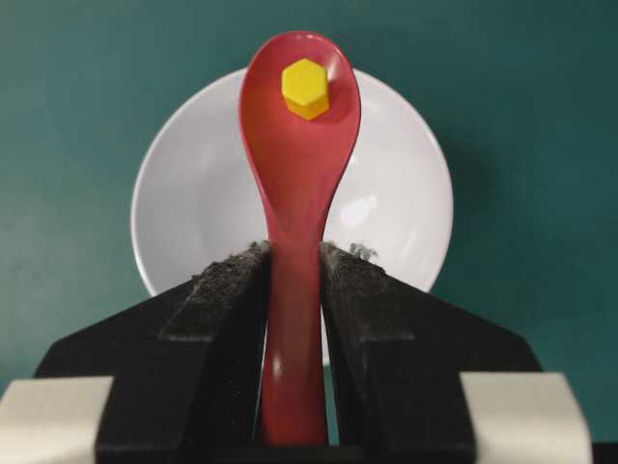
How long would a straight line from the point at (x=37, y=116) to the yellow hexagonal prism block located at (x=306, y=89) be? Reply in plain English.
The point at (x=37, y=116) and the yellow hexagonal prism block located at (x=306, y=89) are 292 millimeters apart.
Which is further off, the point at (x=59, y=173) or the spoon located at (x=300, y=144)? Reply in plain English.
Comparing the point at (x=59, y=173) with the spoon located at (x=300, y=144), the object at greater depth is the point at (x=59, y=173).
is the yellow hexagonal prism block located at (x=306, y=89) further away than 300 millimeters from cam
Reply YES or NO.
NO
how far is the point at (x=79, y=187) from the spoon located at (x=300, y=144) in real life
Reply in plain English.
A string stretched from the spoon located at (x=300, y=144) to the point at (x=79, y=187) would measure 255 millimeters.
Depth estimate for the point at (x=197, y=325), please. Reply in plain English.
The camera sees the point at (x=197, y=325) at a depth of 97 millimeters.
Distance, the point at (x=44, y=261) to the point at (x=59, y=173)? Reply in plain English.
Measured point to point, the point at (x=44, y=261) and the point at (x=59, y=173) are 57 millimeters apart.
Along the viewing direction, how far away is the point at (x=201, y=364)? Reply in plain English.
From the look of it, the point at (x=201, y=364) is 85 millimeters from the camera.
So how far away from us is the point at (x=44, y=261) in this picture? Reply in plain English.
The point at (x=44, y=261) is at a depth of 379 millimeters.
